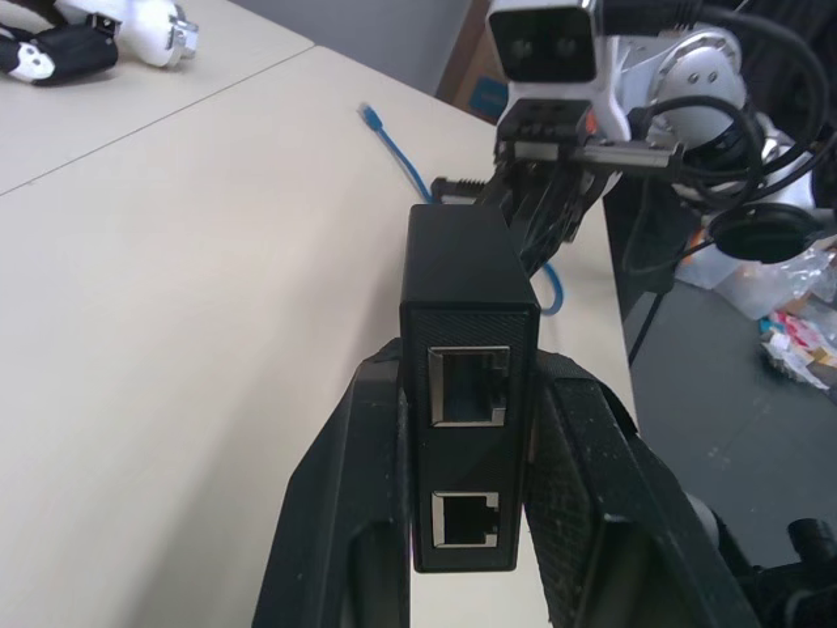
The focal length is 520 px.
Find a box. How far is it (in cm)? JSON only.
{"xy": [467, 380], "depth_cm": 7.9}
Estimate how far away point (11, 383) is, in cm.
20.2
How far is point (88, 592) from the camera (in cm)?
16.3
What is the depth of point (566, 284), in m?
0.411
